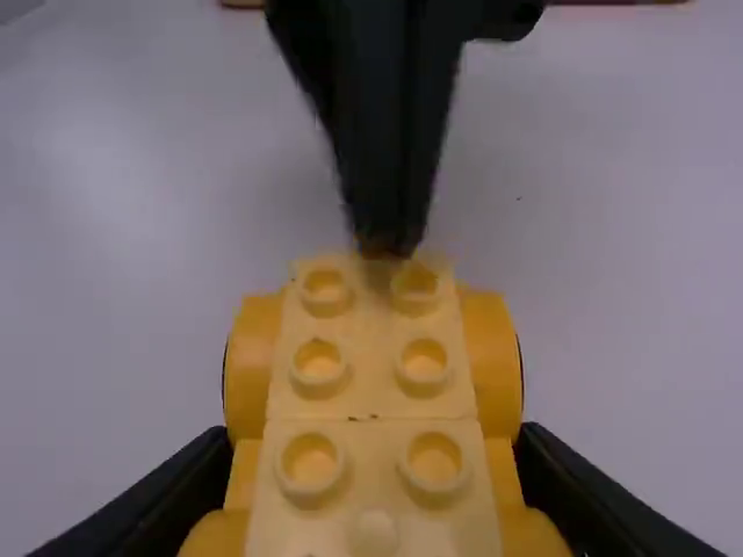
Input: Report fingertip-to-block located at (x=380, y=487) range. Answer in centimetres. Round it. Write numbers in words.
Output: Four centimetres.
